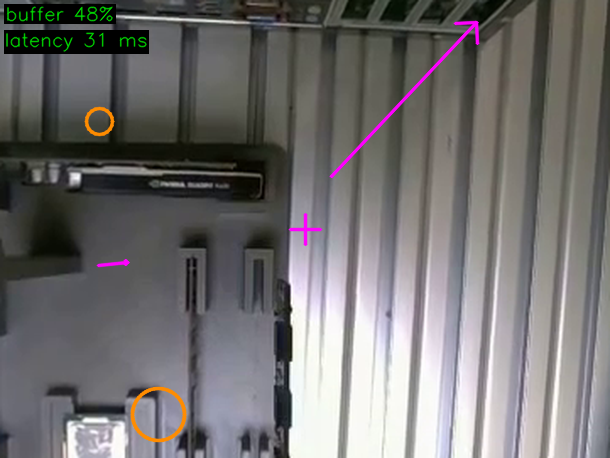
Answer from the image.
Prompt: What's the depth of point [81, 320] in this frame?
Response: 36.7 cm.

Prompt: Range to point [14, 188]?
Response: 36.4 cm.

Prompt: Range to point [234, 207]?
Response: 37.6 cm.

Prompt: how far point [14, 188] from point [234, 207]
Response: 12.4 cm.

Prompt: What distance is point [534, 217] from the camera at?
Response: 40.1 cm.

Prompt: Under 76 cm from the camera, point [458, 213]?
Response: Yes.

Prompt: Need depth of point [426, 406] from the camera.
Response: 39.3 cm.

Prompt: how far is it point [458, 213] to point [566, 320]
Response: 9.0 cm.

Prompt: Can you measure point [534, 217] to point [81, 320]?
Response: 26.6 cm.

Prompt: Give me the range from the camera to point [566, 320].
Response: 40.2 cm.

